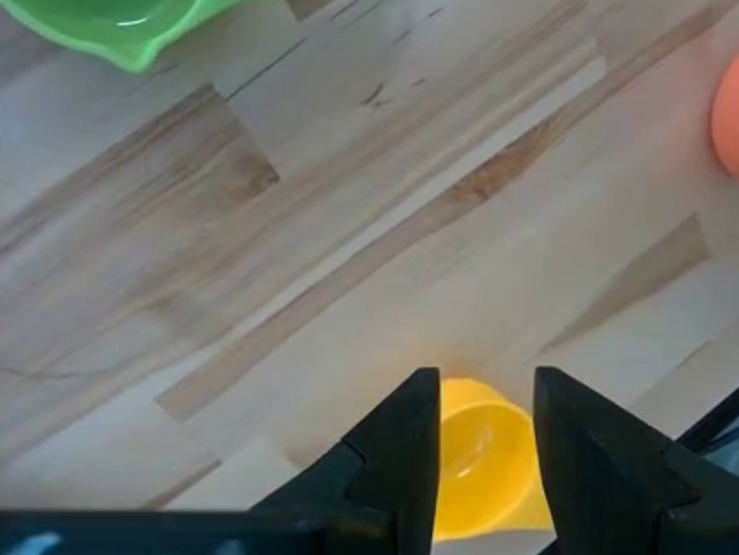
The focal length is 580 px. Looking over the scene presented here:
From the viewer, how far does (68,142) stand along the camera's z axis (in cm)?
21.7

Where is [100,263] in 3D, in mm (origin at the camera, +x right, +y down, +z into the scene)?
(-101, -5, 231)

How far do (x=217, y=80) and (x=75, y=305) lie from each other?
0.101 meters

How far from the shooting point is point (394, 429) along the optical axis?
7.8cm

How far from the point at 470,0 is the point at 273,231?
0.409 feet

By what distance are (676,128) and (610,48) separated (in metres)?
0.058

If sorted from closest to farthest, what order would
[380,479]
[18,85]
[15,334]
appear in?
[380,479] → [18,85] → [15,334]

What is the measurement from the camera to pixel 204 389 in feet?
0.839

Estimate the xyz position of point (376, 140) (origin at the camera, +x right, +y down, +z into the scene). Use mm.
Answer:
(4, -57, 243)

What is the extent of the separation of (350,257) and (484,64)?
101 mm

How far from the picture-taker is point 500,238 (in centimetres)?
27.1

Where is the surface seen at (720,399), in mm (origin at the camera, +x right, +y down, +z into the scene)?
(226, 79, 343)

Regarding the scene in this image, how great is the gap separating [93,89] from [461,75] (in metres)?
0.140

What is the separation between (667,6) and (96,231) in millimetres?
267

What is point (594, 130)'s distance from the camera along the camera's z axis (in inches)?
10.49

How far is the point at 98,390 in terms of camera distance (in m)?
0.245

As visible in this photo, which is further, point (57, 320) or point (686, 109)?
point (686, 109)

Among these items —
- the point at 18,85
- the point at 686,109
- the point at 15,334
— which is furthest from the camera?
the point at 686,109

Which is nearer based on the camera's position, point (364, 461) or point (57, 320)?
point (364, 461)

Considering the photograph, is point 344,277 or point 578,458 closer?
point 578,458

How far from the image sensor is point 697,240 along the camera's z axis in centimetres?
30.1

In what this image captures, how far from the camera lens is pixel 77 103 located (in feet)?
0.702

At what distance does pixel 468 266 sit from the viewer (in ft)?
0.888
